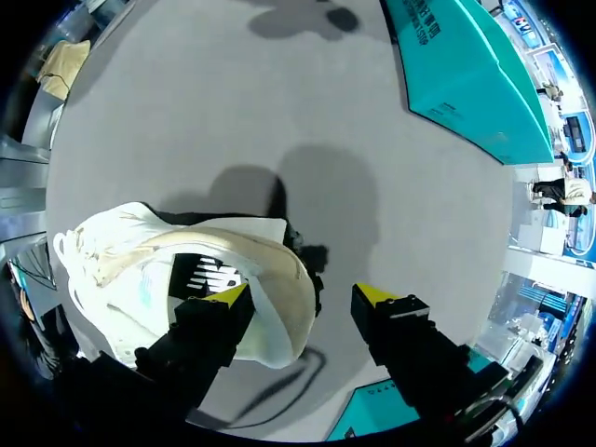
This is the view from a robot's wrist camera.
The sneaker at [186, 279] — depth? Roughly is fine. 5 inches
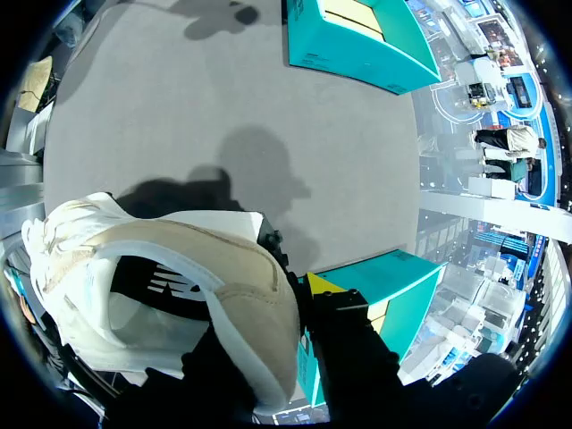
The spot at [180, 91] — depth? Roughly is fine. 9 inches
